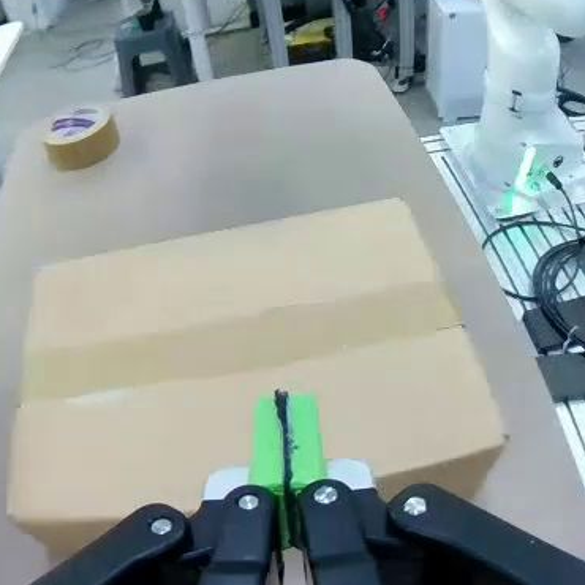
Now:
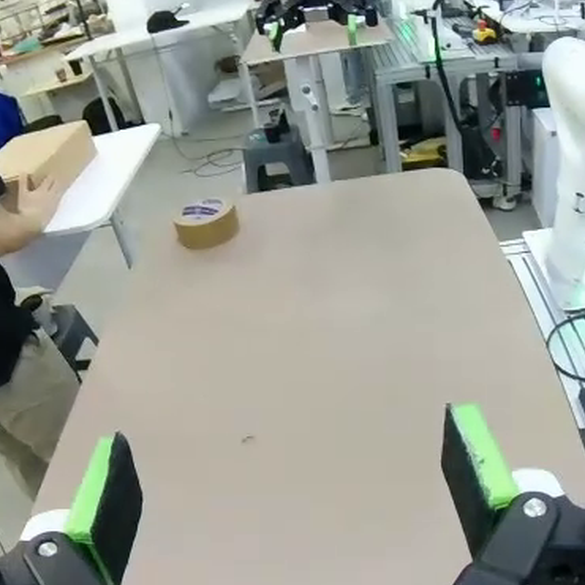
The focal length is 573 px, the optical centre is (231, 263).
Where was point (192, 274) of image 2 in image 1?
[69, 202]
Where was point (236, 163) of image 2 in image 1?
[107, 54]
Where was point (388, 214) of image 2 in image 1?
[292, 115]
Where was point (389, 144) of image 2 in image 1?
[273, 28]
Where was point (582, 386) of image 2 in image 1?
[525, 307]
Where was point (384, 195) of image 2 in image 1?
[285, 93]
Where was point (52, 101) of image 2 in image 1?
out of view
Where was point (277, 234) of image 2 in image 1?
[165, 146]
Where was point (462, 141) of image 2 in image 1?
[351, 23]
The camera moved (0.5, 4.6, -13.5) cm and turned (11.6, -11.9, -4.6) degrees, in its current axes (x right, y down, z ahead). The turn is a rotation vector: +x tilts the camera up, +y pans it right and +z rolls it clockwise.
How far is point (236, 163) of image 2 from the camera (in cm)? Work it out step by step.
Match in image 1: (107, 54)
Lens distortion: too large to triangulate
Estimated depth ≈ 343.4 cm
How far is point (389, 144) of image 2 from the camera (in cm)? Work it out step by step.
Match in image 1: (273, 28)
Lens distortion: too large to triangulate
Estimated depth ≈ 225.4 cm
